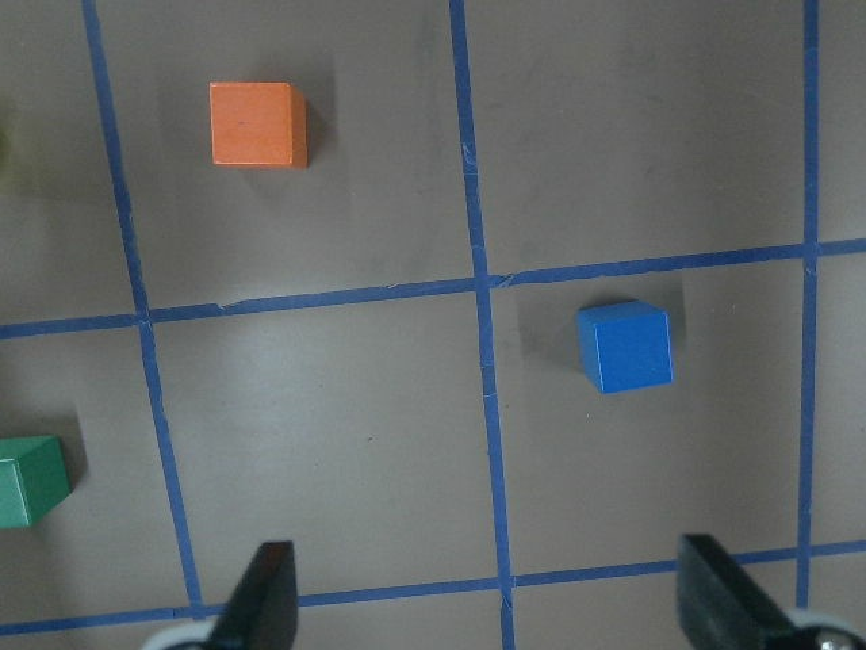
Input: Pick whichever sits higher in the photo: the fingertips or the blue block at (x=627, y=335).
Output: The blue block at (x=627, y=335)
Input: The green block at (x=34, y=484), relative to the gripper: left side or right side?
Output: Left
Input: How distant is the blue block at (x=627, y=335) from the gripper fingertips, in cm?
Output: 27.9 centimetres
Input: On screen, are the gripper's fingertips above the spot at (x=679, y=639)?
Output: Yes
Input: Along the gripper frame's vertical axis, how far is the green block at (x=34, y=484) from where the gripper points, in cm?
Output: 8.3 centimetres down
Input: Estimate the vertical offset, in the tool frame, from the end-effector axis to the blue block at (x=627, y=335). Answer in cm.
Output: 2.3 centimetres up
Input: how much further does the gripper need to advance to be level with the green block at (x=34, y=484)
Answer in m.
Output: 0.267 metres
